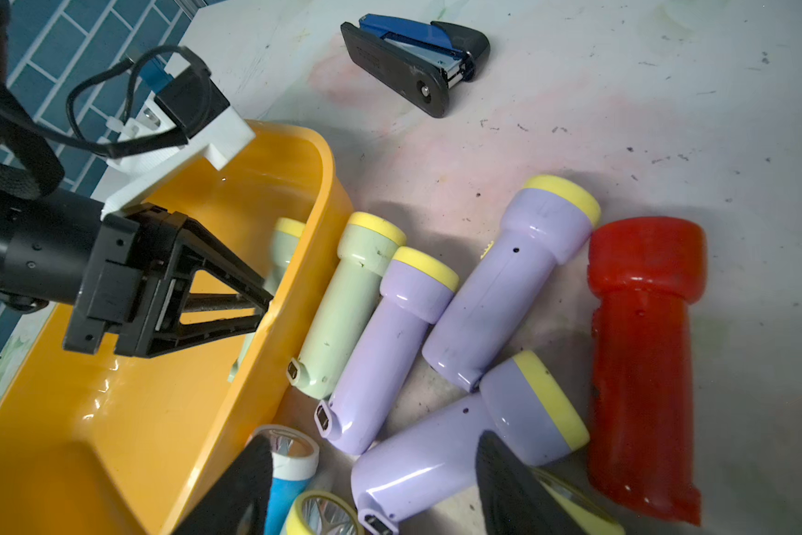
In a copy of this image mirrored top-to-bottom, is the lilac flashlight located at (445, 450) to the right or left of the red flashlight located at (642, 364)?
left

If motion from the red flashlight located at (642, 364)'s position to the lilac flashlight located at (445, 450)'s position continued one more equal step, would it end up to the left or right of the lilac flashlight located at (445, 450)?
left

After a quarter turn clockwise of the image, which of the red flashlight located at (642, 364) or the lilac flashlight located at (445, 450) lies closer to the left edge?
the lilac flashlight

